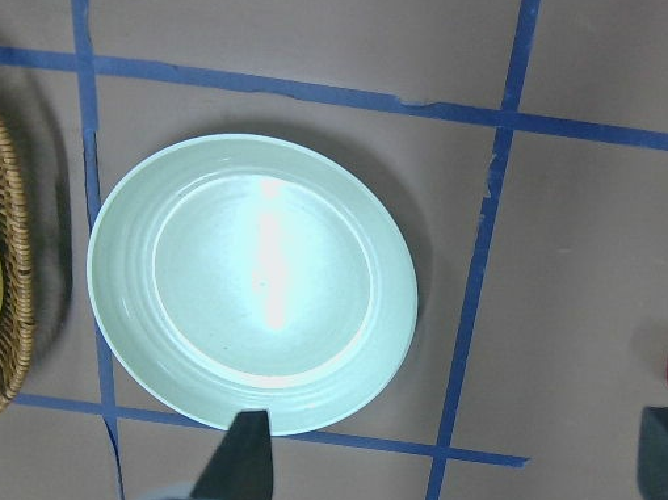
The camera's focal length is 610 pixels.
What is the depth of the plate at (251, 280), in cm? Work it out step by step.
True size ~ 19.5 cm
Edges: (86, 266), (417, 299)
Size in the image = sqrt((417 - 86)**2 + (299 - 266)**2) = 333 px
Distance from the camera = focal length * true size / size in the image = 610 * 19.5 / 333 = 35.7 cm
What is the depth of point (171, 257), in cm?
37.6
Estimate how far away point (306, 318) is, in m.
0.39
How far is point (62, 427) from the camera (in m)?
0.44
